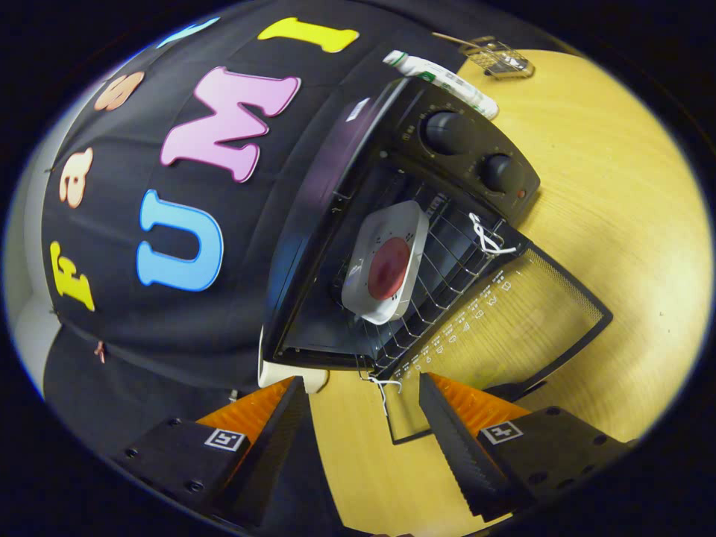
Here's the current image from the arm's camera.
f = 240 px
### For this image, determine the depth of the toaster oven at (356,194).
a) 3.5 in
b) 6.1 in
b

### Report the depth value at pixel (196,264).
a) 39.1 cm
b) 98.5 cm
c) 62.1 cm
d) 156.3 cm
c

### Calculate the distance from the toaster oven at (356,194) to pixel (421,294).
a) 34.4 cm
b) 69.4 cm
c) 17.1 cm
c

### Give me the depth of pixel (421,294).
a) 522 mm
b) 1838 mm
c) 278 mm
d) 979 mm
c

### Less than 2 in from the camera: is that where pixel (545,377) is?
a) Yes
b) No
b

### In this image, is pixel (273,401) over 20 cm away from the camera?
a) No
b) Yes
a

